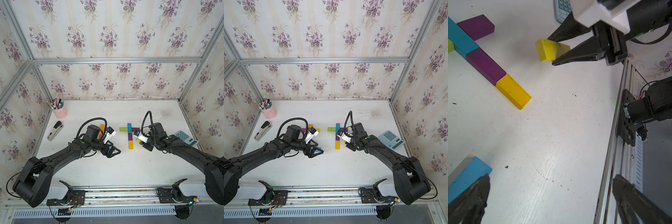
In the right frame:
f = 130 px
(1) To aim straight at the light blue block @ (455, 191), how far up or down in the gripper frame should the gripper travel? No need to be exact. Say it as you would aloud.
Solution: Fifty-two millimetres down.
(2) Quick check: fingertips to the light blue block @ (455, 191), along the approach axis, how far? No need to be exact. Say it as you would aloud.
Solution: Twenty-five millimetres.
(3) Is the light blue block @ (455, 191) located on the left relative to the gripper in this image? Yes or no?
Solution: Yes.
